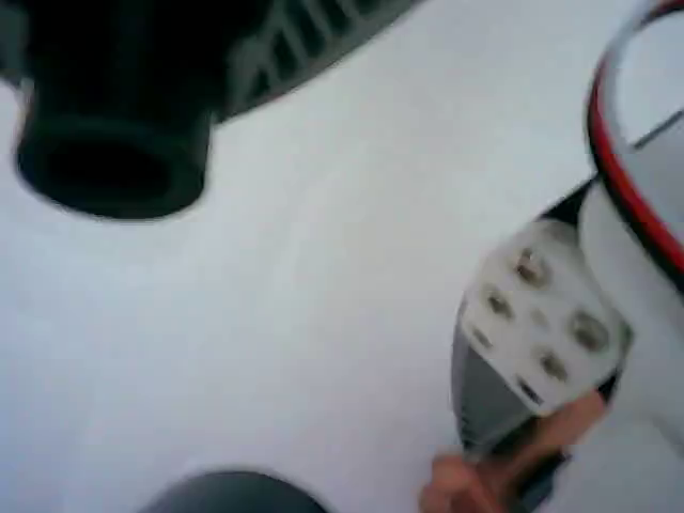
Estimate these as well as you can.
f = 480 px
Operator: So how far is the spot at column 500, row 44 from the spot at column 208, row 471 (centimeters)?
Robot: Around 26.1cm
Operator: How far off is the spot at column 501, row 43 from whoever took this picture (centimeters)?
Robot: Around 21.3cm
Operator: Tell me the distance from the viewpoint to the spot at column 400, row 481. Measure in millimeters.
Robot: Around 265mm
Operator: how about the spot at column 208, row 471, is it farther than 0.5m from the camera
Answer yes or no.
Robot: No
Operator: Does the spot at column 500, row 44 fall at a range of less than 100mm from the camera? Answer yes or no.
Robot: No
